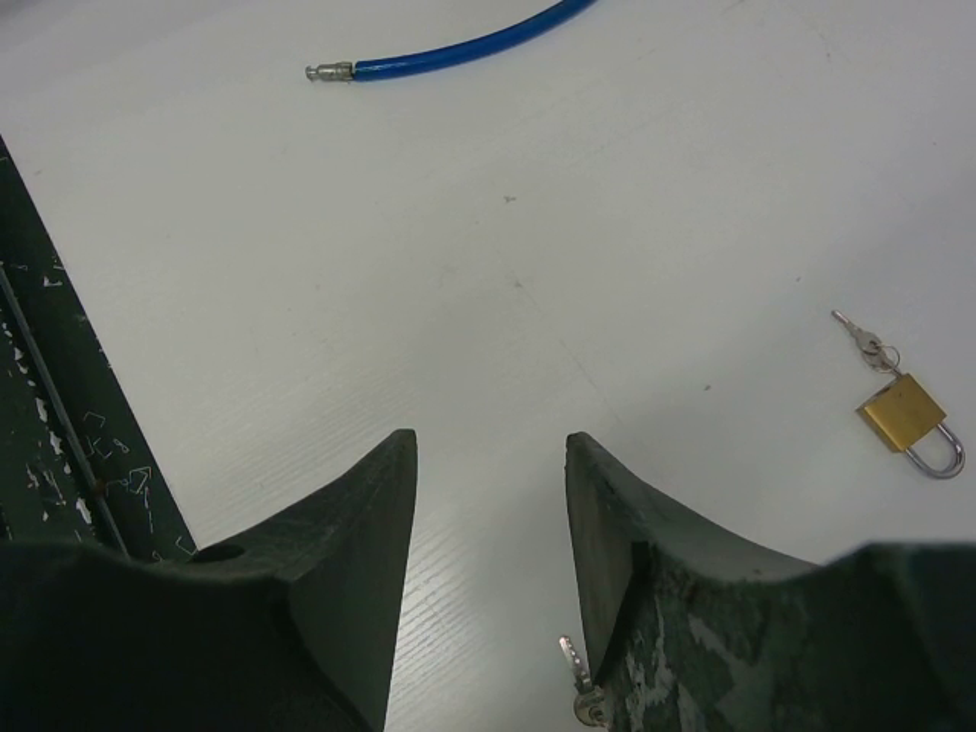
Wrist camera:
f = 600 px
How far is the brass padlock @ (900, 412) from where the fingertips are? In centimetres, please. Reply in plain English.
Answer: The distance from the fingertips to the brass padlock @ (900, 412) is 29.6 centimetres.
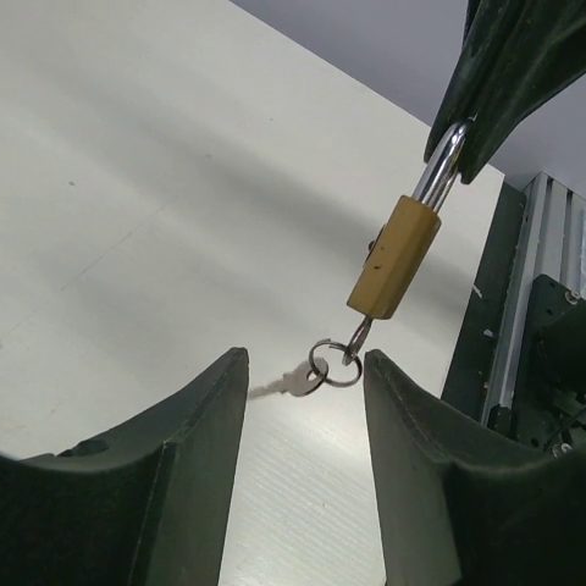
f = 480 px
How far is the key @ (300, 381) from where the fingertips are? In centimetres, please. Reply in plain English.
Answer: The distance from the fingertips to the key @ (300, 381) is 15.2 centimetres.
